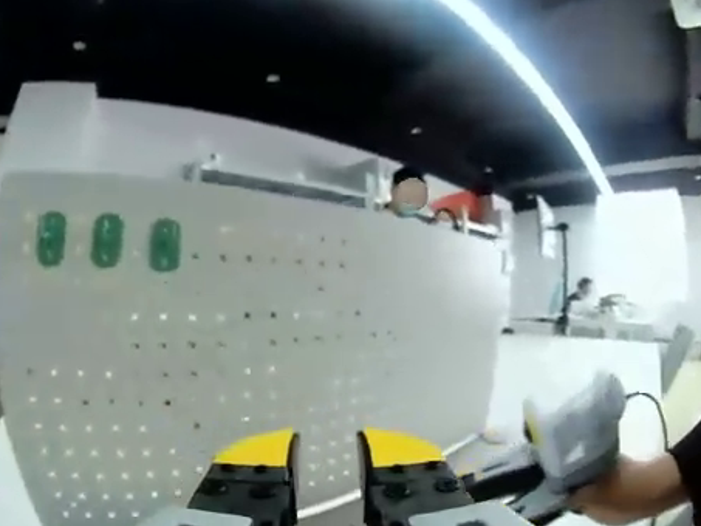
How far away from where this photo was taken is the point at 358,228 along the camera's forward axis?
1.195 feet

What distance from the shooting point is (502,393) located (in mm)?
770

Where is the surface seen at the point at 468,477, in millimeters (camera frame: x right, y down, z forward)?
(113, 194, 242)

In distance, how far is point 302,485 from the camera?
1.025 ft

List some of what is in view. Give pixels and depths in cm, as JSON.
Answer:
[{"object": "white perforated mounting plate", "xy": [271, 361], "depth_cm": 29.8}]

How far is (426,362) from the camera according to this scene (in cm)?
43.4

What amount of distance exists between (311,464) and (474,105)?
333.7cm

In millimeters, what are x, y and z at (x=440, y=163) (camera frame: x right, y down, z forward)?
(1125, -1236, 3856)

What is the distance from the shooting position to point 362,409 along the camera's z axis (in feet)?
1.197

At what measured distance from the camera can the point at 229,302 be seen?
0.276 meters

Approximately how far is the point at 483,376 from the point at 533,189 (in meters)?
5.076

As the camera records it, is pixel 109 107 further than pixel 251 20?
Yes

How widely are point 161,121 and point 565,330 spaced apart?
3424 mm

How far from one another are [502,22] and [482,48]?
0.336 m

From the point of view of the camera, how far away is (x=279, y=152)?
2912 millimetres

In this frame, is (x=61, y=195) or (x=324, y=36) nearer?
(x=61, y=195)

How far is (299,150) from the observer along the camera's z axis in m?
3.041

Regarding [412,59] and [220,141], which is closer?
[412,59]
